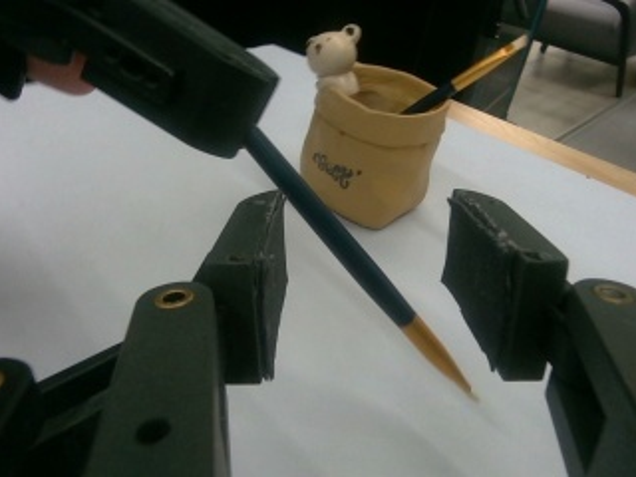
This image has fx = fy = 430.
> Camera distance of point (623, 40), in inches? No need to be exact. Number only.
102
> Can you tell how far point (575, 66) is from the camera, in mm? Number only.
3284
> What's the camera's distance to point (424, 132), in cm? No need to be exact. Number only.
23
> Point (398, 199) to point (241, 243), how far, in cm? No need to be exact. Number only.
19
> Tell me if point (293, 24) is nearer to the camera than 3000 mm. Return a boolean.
true
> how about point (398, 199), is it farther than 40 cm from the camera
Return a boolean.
false
